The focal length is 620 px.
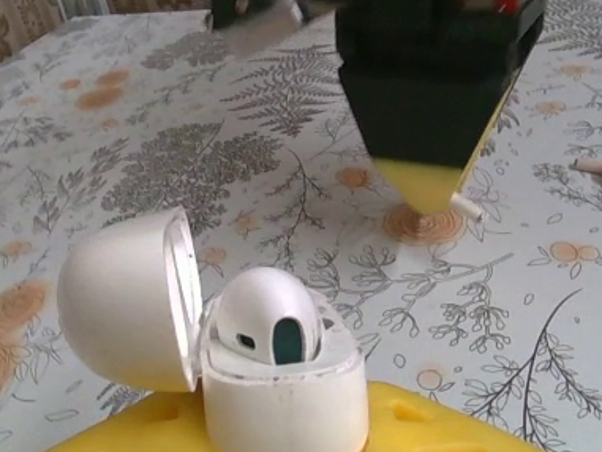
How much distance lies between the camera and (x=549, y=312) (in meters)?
0.25

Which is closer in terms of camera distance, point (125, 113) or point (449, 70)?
point (449, 70)

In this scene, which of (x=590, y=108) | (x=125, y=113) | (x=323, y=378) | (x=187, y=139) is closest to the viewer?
(x=323, y=378)

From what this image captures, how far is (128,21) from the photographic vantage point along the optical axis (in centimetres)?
65.3

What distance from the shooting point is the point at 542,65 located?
16.96 inches

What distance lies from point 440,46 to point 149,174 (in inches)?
8.99

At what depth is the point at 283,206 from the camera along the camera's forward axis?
13.16 inches

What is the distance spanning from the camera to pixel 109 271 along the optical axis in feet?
0.23

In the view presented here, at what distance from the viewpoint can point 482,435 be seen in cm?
7.3

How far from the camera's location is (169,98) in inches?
18.53

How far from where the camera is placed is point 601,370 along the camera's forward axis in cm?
22.6

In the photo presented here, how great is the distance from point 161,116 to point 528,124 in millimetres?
252

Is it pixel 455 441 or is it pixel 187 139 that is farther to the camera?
pixel 187 139

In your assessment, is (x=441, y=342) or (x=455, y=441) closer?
(x=455, y=441)

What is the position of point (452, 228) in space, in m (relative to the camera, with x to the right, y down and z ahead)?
(0.073, 0.001, 0.300)

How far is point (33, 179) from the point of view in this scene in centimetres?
39.5

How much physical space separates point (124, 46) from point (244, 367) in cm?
57.9

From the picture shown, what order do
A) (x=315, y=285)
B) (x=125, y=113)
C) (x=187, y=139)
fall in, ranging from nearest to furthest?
(x=315, y=285) → (x=187, y=139) → (x=125, y=113)

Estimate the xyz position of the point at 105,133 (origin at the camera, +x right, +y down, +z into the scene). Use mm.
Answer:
(-142, -67, 436)

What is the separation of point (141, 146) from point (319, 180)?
13.7 centimetres

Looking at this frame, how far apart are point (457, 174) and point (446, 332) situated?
6.6cm

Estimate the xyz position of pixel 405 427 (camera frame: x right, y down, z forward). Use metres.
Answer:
(0.012, 0.024, 0.075)

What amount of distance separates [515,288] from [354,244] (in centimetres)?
7.6
